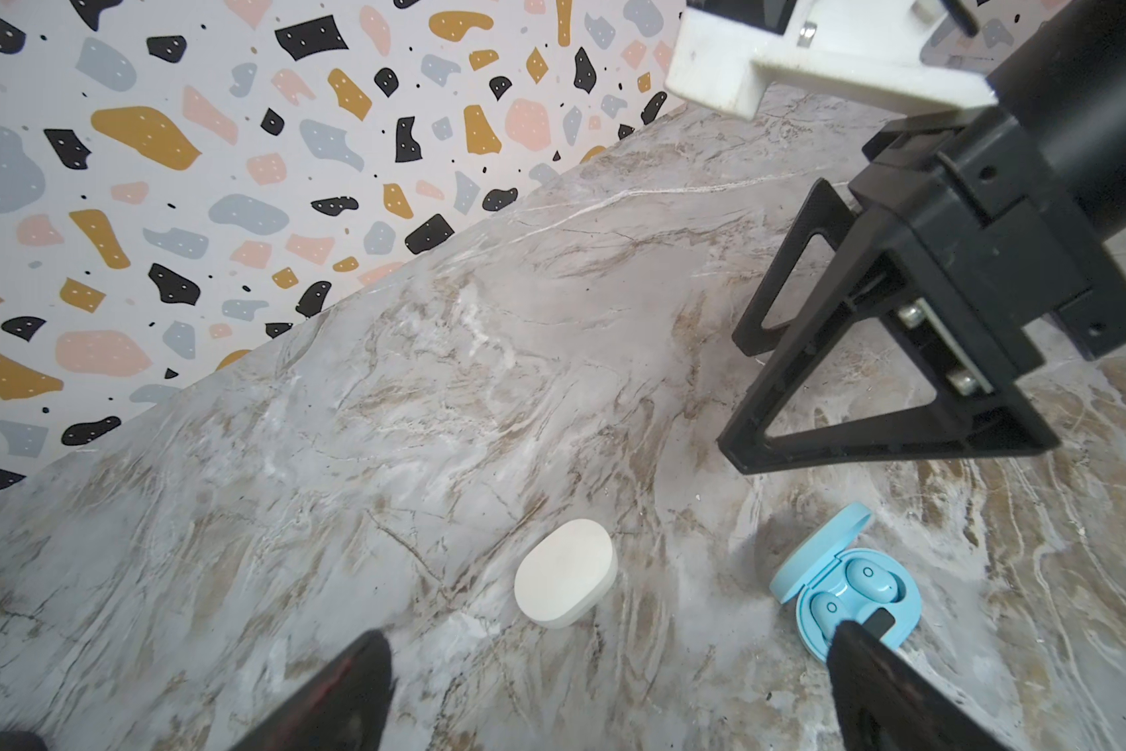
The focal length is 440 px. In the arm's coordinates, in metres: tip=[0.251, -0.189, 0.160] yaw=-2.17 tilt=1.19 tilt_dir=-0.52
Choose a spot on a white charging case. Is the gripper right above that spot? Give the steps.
White charging case: pixel (565, 575)
Where the gripper would land: (674, 734)
Error right in the image: about -0.050 m
Error up in the image: about 0.064 m
Image right, in the arm's axes = (cos(yaw), sin(yaw)) = (cos(-2.17), sin(-2.17)) = (-0.564, -0.826)
Image up, in the arm's axes = (-sin(yaw), cos(yaw)) = (0.826, -0.564)
Move = error right * image right + error up * image up = -0.050 * (-0.564, -0.826) + 0.064 * (0.826, -0.564) = (0.081, 0.005) m
New position = tip + move = (0.251, -0.189) + (0.081, 0.005) = (0.332, -0.184) m
Length of the move = sqrt(0.081^2 + 0.005^2) = 0.081 m
Lined up (within 0.02 m)? 0.081 >= 0.02, so no
